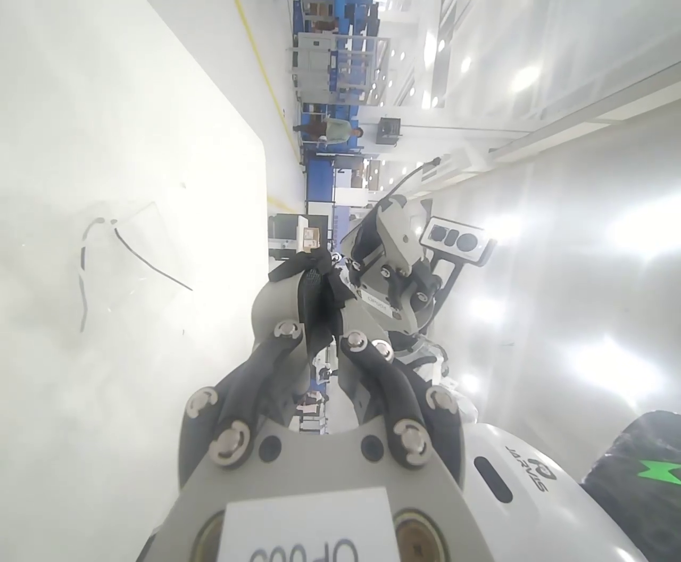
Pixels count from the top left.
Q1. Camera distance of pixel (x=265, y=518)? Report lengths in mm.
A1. ~47 mm.

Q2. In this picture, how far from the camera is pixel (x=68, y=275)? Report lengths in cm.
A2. ~18.8 cm.

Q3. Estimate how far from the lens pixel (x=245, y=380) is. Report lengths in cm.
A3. ~7.5 cm.

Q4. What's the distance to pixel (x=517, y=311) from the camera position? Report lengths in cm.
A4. ~395.2 cm.

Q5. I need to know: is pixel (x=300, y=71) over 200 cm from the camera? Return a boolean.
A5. True

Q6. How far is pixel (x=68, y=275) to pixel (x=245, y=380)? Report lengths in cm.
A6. ~21.4 cm.

